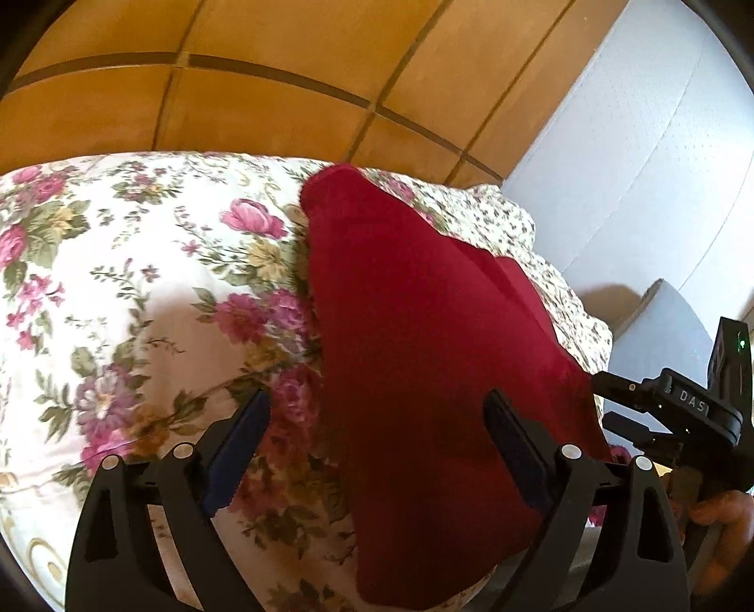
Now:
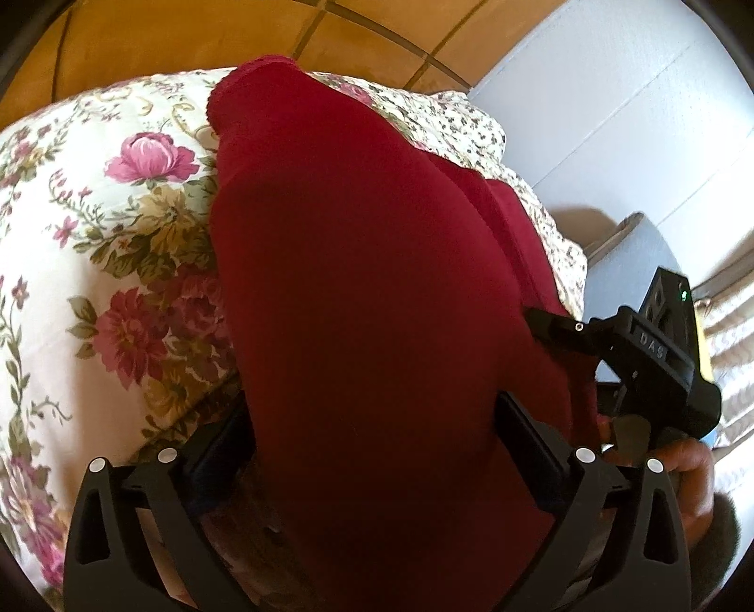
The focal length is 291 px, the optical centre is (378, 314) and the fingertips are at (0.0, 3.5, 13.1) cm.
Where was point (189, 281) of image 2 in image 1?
[284, 298]
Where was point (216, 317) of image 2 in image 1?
[301, 320]
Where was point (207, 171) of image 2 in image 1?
[294, 236]
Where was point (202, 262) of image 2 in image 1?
[293, 290]
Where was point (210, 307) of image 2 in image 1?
[298, 315]
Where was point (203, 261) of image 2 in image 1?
[293, 290]
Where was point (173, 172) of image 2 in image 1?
[270, 232]
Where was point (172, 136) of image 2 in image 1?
[266, 207]
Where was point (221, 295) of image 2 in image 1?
[305, 310]
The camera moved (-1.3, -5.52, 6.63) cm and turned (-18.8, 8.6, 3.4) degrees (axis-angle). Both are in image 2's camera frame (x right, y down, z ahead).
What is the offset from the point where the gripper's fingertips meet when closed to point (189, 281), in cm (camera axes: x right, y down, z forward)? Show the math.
Same point in image 1: (284, 298)
Lens distortion: significant, but it mostly cancels in the depth
Without the rotation = (284, 298) rotated by (18.8, -8.6, -3.4) degrees = (219, 200)
Disparity in y = 200 - 281 = -81 px
Pixels from centre = 200 - 314 = -114 px
Depth = (focal length * move down - pixels from centre * move ahead) / disparity = (291 * (-5.52) - (-114) * 6.63) / (-81) = (-1606.32 - (-755.82)) / (-81) = -850.5 / (-81) = 10.5 cm
Right of the camera ~ -8.1 cm
Down from the camera ~ -1.4 cm
Offset = (right, down, depth) - fingertips = (-8.1, -1.4, 10.5) - (0.0, 3.5, 13.1) = (-8.1, -4.9, -2.6) cm
Would the fingertips close on that exact spot? no
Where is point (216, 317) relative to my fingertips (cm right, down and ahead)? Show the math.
Same point in image 1: (301, 320)
Lens distortion: significant, but it mostly cancels in the depth
Without the rotation = (301, 320) rotated by (18.8, -8.6, -3.4) degrees = (244, 226)
Disparity in y = 226 - 317 = -91 px
Pixels from centre = 226 - 314 = -88 px
Depth = (focal length * move down - pixels from centre * move ahead) / disparity = (291 * (-5.52) - (-88) * 6.63) / (-91) = (-1606.32 - (-583.44)) / (-91) = -1022.88 / (-91) = 11.2 cm
Right of the camera ~ -7.0 cm
Down from the camera ~ 0.1 cm
Offset = (right, down, depth) - fingertips = (-7.0, 0.1, 11.2) - (0.0, 3.5, 13.1) = (-7.0, -3.4, -1.9) cm
Would the fingertips close on that exact spot? no
